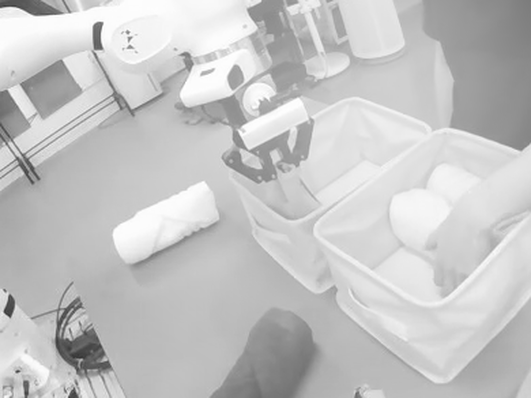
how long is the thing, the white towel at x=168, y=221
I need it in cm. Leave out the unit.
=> 21.1
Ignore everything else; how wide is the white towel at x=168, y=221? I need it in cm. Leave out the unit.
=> 8.7
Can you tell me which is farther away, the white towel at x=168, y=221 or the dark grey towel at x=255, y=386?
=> white towel
